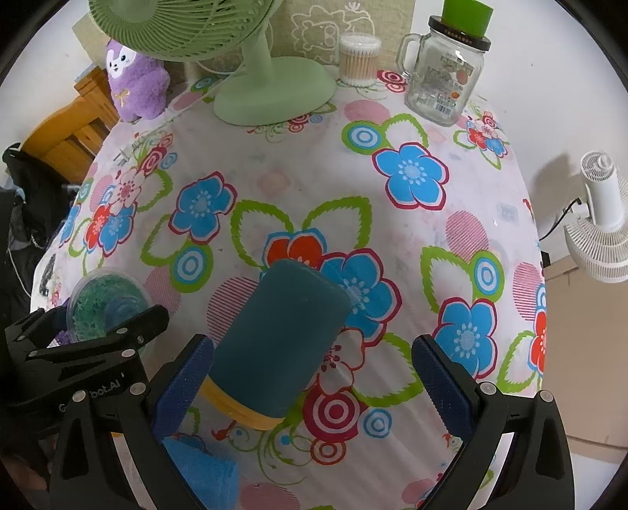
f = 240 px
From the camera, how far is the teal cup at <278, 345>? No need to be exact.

Somewhere near 14cm.

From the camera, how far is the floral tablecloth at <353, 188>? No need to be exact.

Somewhere near 22cm.

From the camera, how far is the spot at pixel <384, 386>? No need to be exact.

Somewhere near 17cm.

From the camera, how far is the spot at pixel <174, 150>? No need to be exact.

Somewhere near 26cm.

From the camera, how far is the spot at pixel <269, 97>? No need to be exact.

Somewhere near 25cm.

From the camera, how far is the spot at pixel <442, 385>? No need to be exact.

Somewhere near 8cm.

